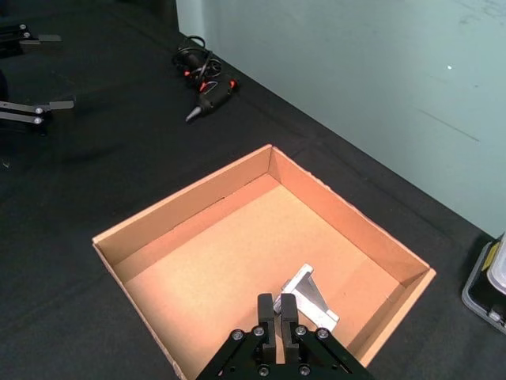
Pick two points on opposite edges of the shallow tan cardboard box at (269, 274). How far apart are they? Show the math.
Real span ≈ 20.6 cm
Edge pixels: (161, 347), (361, 213)
Apparent span = √((361 - 161)² + (347 - 213)²) = 241 px
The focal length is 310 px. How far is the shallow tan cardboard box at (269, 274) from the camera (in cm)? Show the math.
Depth = focal length · real span / apparent span = 310 · 20.6 / 241 = 26.5 cm
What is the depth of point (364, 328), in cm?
25.8
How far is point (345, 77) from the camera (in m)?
0.695
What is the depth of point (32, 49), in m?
0.288
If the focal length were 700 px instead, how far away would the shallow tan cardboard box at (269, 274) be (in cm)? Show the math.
Depth = focal length · real span / apparent span = 700 · 20.6 / 241 = 59.8 cm
